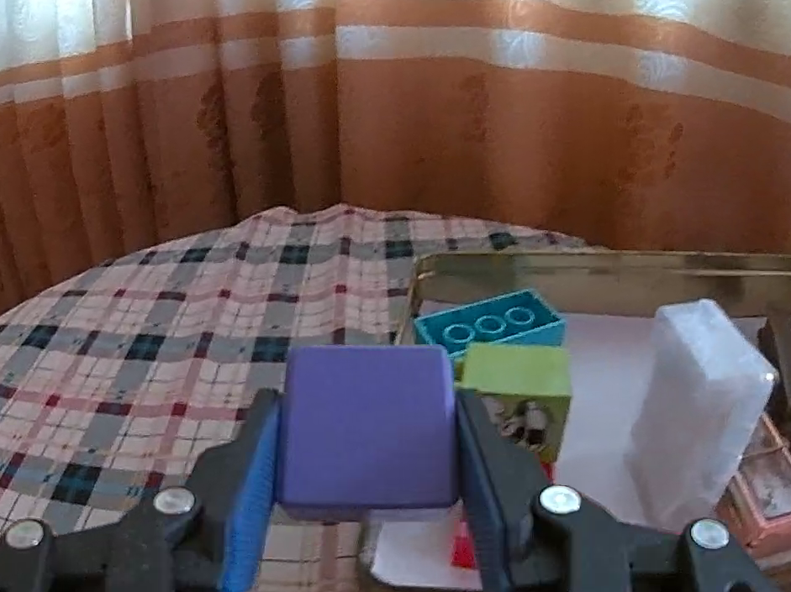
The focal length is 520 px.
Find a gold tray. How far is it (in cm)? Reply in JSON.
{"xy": [582, 280], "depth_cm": 27.5}
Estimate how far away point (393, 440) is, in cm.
10.5
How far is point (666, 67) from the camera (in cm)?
36.6
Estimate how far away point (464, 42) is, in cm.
48.1
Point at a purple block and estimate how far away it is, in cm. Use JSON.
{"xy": [368, 417], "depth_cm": 10.8}
